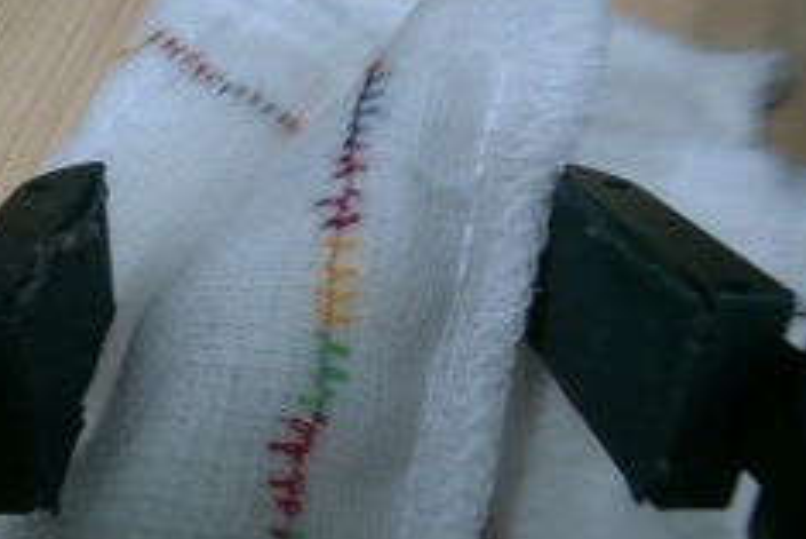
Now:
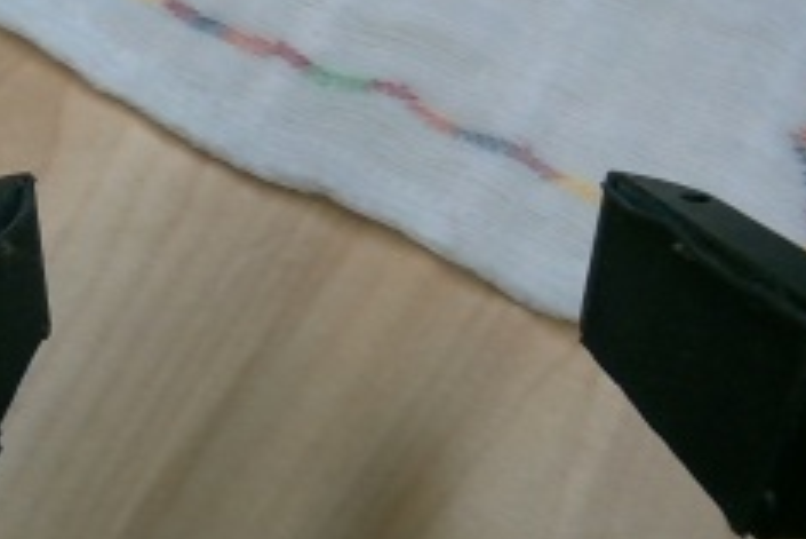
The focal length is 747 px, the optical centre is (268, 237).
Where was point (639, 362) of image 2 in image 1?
on the gripper
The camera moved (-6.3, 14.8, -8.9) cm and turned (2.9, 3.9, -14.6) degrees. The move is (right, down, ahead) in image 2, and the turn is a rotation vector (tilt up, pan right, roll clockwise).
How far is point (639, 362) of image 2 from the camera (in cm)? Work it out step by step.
In image 1: it moves with the camera, so can't triangulate
Depth by eye: about 9.0 cm
